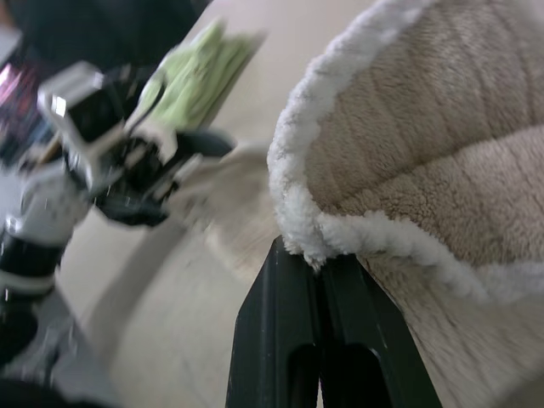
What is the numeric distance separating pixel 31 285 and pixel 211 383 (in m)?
0.21

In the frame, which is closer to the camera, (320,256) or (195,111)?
(320,256)

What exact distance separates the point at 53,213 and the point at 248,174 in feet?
0.59

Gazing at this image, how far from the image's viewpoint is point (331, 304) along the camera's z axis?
6.3 cm

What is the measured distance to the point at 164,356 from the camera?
0.28 meters

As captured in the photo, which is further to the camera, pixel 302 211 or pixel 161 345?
pixel 161 345

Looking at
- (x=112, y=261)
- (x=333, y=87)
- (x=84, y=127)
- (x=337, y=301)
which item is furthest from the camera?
(x=112, y=261)

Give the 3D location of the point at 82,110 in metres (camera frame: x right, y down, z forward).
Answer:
(-0.132, -0.067, 0.238)

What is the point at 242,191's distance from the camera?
0.31 m

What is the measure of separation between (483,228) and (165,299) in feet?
0.90

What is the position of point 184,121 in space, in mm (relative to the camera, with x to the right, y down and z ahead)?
(-106, -104, 428)

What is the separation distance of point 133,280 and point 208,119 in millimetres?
208

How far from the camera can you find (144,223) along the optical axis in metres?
0.33

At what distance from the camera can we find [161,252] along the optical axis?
339mm

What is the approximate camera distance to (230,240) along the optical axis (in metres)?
0.28

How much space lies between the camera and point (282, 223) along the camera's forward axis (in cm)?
7.3

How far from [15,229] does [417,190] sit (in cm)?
33.4

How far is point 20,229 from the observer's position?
0.30 metres

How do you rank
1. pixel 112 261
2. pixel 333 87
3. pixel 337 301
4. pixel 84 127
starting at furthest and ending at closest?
1. pixel 112 261
2. pixel 84 127
3. pixel 333 87
4. pixel 337 301

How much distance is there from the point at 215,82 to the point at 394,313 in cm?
42.1

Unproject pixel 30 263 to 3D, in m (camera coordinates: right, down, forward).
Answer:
(-0.220, 0.055, 0.309)

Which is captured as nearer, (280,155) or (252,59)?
(280,155)

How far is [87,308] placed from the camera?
376 mm
